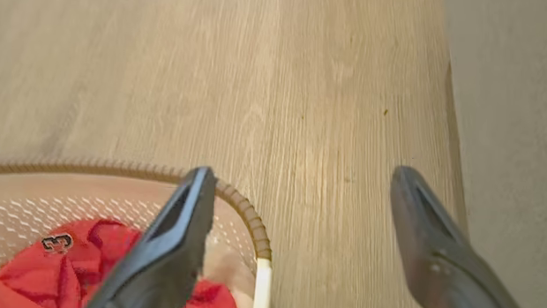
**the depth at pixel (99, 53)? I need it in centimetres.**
60.3

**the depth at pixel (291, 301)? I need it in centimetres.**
42.3

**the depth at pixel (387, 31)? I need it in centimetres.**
54.2

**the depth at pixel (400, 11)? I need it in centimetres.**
55.4

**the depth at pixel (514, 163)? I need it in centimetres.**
24.6

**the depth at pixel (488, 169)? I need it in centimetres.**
28.9

